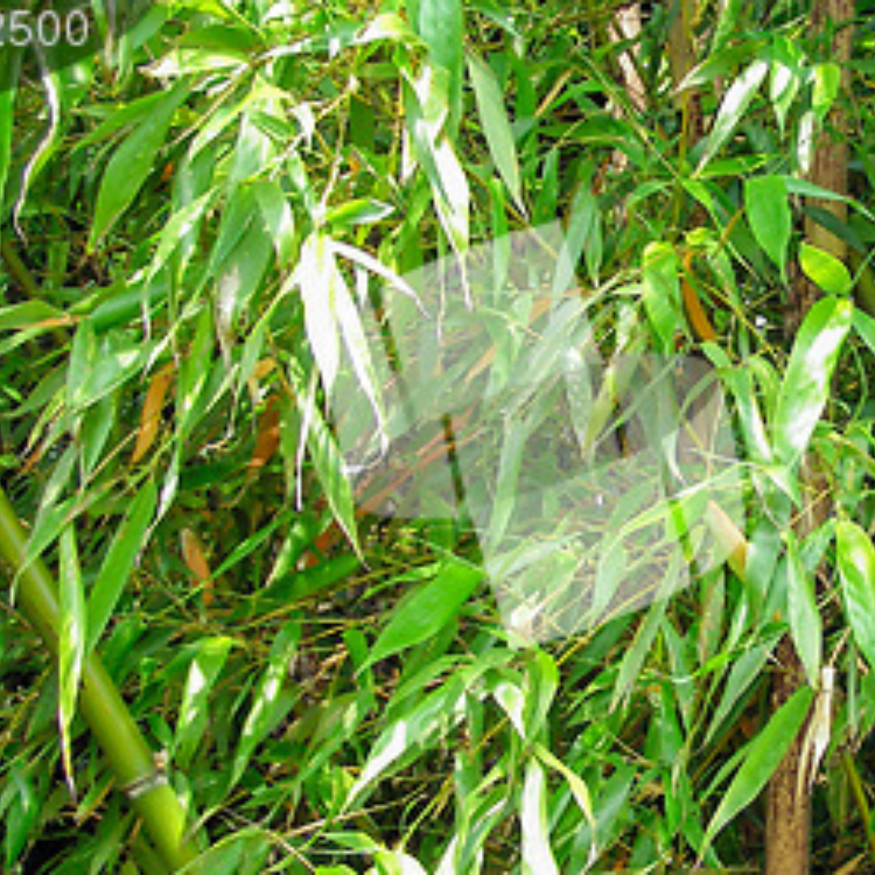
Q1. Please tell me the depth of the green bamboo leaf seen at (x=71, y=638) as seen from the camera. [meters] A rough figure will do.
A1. 1.27 m, roughly.

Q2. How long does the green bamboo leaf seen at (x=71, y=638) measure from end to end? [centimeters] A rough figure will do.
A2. around 15 cm

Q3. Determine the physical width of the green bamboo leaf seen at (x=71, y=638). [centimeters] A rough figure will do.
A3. 2 cm or so.

